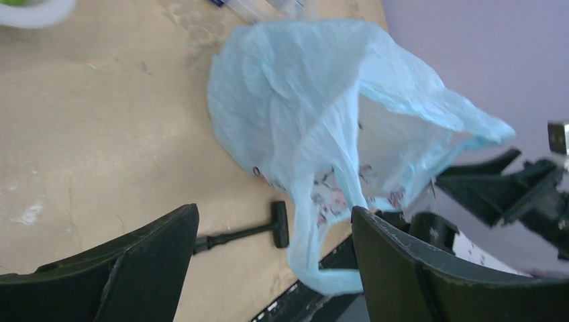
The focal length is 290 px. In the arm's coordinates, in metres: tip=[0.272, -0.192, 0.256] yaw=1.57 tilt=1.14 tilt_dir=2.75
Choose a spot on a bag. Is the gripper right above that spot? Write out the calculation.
Bag: at (338, 117)
Where the gripper would land: (146, 208)
Offset right in the picture: about 0.082 m
Offset up in the picture: about 0.073 m
Picture right, in the arm's axes = (cos(yaw), sin(yaw)) = (cos(1.57), sin(1.57)) = (0.001, 1.000)
Picture up, in the arm's axes = (-sin(yaw), cos(yaw)) = (-1.000, 0.001)
Move = offset right * picture right + offset up * picture up = 0.082 * (0.001, 1.000) + 0.073 * (-1.000, 0.001) = (-0.073, 0.082) m
Goal = tip + move = (0.272, -0.192) + (-0.073, 0.082) = (0.199, -0.110) m
Length of the move = sqrt((-0.073)^2 + 0.082^2) = 0.110 m
Lined up (within 0.02 m)? 0.110 >= 0.02, so no
